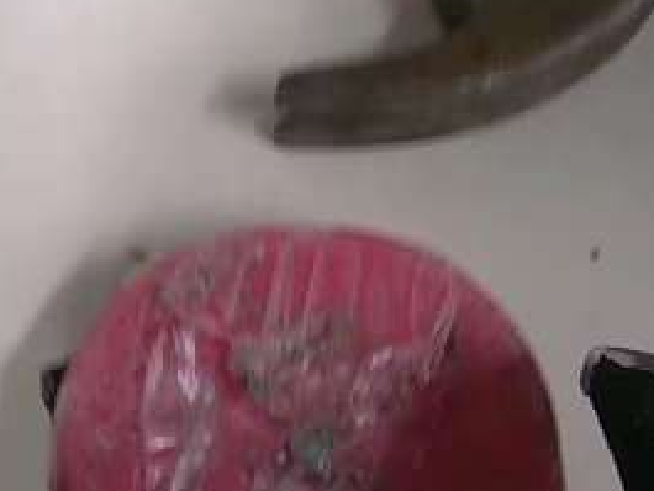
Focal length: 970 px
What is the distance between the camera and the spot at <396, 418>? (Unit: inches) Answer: about 3.9 inches
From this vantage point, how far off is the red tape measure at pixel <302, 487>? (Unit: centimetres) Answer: about 9.6 centimetres
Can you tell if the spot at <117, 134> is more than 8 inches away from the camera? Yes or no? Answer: no
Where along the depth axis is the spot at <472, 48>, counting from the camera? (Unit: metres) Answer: about 0.127 metres
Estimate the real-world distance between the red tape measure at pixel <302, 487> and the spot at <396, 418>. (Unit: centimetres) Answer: about 1.2 centimetres
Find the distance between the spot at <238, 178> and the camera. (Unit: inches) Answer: about 5.1 inches
